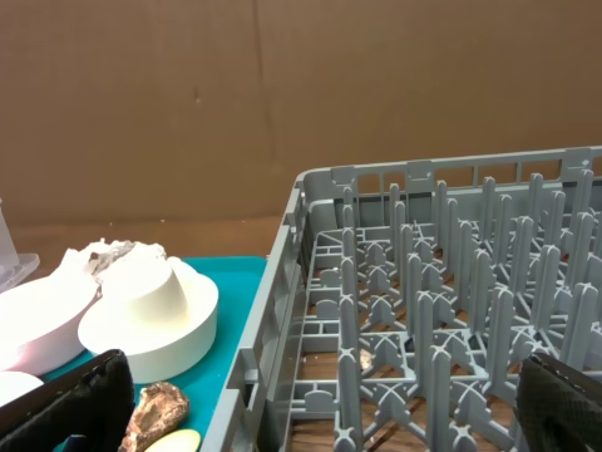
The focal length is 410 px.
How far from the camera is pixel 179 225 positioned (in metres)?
0.685

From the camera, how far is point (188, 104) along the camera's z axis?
1.958 feet

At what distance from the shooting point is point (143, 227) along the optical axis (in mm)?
692

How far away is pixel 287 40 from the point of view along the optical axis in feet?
1.753

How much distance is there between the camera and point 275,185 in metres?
0.633

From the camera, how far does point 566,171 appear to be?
421mm

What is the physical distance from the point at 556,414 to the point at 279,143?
0.552m

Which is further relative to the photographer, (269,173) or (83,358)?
(269,173)

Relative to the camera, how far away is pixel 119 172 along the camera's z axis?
26.41 inches

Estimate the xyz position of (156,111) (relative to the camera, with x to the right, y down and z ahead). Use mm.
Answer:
(-212, -169, 610)

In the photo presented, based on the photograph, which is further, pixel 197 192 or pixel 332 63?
pixel 197 192

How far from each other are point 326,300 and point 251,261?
0.447 ft

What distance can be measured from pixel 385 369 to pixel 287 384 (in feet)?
0.267

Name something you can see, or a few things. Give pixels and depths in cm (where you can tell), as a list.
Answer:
- cup (152, 301): 33.6 cm
- rack (492, 289)

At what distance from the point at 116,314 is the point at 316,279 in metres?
0.200

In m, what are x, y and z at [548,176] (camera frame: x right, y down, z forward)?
(0.287, -0.057, 0.452)

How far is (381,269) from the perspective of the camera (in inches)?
16.03

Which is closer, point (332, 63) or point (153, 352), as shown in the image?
point (153, 352)
